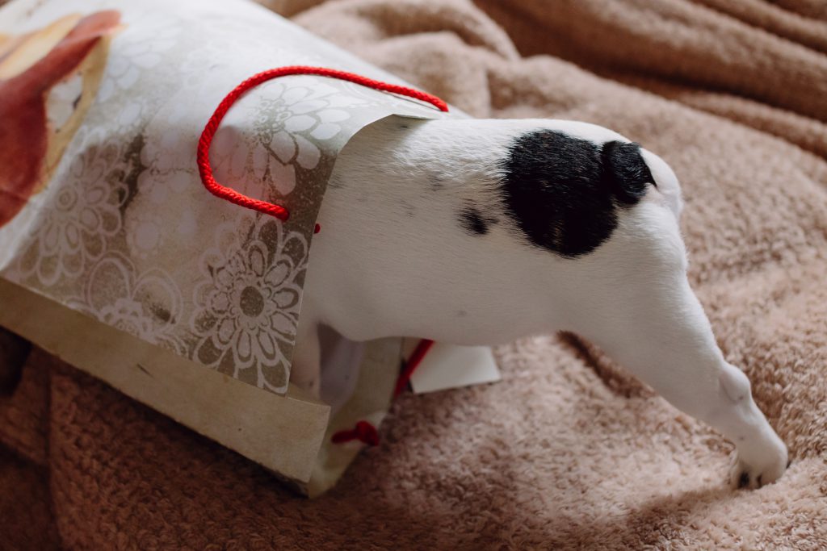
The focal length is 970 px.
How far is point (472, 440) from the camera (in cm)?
54.0
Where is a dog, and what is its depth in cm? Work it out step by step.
Pixel: (522, 256)
Endpoints: (329, 186), (783, 443)
Size in the image = √((783 − 329)² + (443 − 186)²) = 522 px
True size ≈ 23.0 cm
Distance from the camera = focal length × true size / size in the image = 970 × 23.0 / 522 = 42.7 cm
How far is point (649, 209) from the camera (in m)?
0.421
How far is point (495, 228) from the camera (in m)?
0.419
